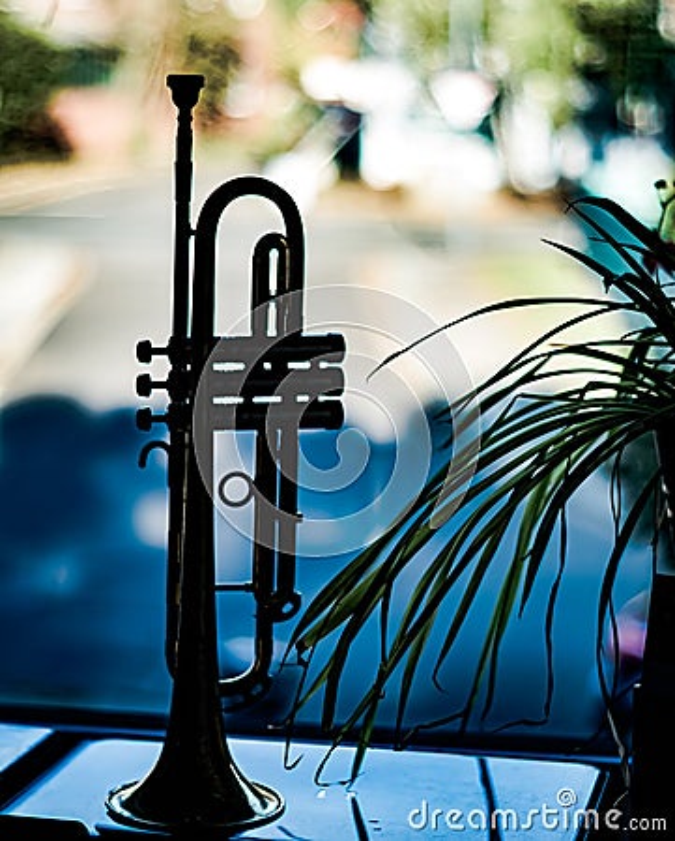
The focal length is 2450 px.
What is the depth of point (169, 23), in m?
2.166
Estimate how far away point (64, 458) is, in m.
2.233
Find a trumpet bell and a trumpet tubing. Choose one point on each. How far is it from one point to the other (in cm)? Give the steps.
Trumpet bell: pixel (195, 798), depth ≈ 172.8 cm
Trumpet tubing: pixel (191, 417), depth ≈ 173.2 cm
Gap in the image plane ≈ 26.9 cm
Depth gap = 173.2 - 172.8 = 0.4 cm
Straight-line distance = sqrt(gap in the image plane^2 + depth gap^2) = sqrt(26.9^2 + 0.4^2) = 26.9 cm
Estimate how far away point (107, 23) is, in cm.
217.3
